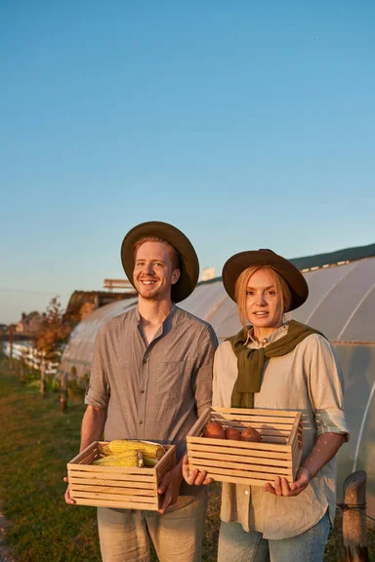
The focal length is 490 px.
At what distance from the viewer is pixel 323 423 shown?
6.94 feet

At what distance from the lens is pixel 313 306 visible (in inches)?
312

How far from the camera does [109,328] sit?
2677 mm

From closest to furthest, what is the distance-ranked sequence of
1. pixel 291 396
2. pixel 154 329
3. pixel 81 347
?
pixel 291 396, pixel 154 329, pixel 81 347

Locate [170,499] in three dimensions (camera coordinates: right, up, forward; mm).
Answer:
(-75, -954, 2166)

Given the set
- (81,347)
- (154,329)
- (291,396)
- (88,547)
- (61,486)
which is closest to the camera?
(291,396)

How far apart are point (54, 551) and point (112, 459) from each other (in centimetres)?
331

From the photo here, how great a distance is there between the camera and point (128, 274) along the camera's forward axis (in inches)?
117

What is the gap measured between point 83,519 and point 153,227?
13.9 ft

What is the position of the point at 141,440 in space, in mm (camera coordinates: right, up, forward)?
(-232, -799, 2475)

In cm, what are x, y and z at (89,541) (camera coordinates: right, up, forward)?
(-98, -262, 497)

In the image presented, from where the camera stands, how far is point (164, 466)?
2.16 m

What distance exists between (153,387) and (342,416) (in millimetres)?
924

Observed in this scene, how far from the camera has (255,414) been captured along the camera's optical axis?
2.19 metres

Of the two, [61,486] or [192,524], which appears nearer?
[192,524]

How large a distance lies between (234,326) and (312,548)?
25.6 ft

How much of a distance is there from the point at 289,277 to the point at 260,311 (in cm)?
24

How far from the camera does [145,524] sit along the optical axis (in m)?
2.44

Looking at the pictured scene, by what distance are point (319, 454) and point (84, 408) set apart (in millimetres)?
11242

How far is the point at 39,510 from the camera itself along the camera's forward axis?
5.80 m

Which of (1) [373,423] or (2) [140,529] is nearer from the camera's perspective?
(2) [140,529]

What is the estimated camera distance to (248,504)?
2182 millimetres
